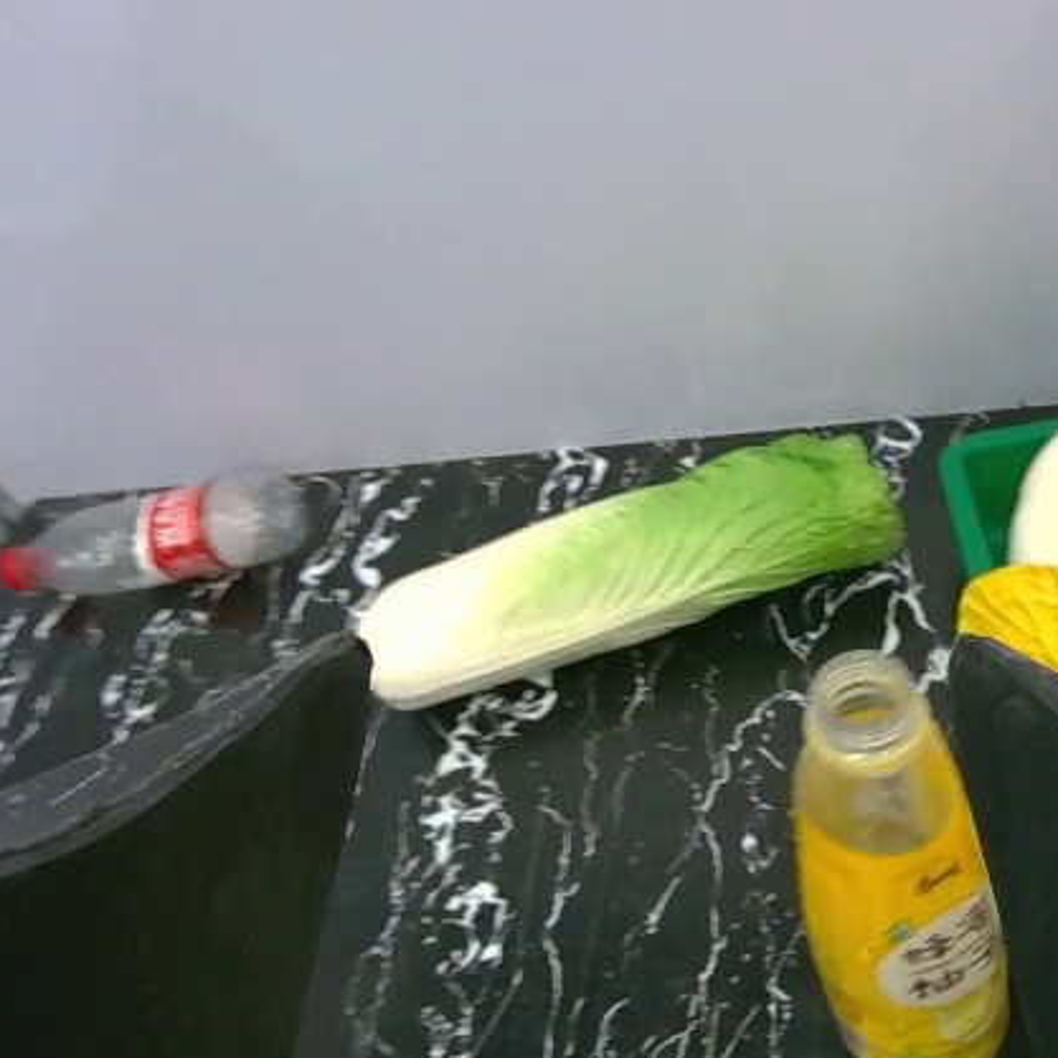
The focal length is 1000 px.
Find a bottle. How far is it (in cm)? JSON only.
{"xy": [183, 534], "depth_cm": 66.0}
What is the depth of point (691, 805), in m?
0.49
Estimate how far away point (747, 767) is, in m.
0.49
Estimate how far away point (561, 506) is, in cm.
65.5
